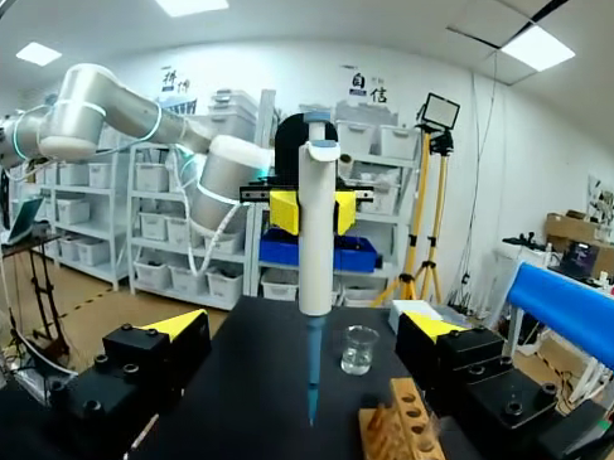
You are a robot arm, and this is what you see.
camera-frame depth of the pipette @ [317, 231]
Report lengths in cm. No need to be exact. I'd say 18 centimetres.
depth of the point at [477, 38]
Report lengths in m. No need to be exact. That's 1.53 metres.
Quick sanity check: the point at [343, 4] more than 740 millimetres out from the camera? yes
